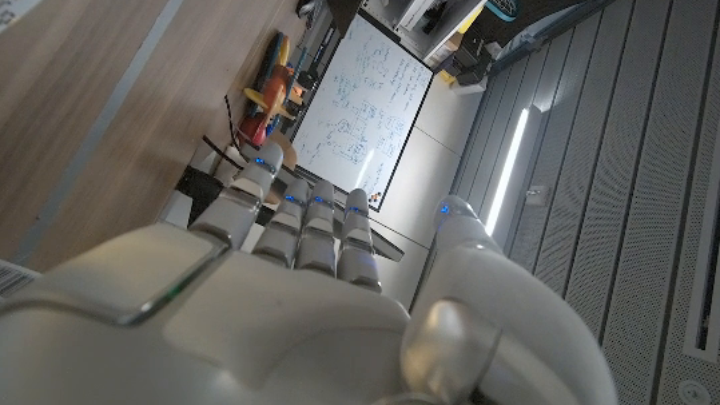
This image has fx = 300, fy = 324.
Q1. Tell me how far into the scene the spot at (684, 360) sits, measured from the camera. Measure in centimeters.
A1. 97.4 cm or so.

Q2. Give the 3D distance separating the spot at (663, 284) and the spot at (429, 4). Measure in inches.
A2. Estimated: 75.1 in.

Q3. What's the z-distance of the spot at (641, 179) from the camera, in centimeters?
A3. It's about 129.6 cm away.

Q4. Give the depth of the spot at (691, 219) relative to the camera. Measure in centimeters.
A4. I'd say 109.1 cm.

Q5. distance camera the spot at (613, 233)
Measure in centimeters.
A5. 131.9 cm, roughly.

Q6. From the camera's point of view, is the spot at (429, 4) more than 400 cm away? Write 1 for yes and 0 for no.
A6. 0

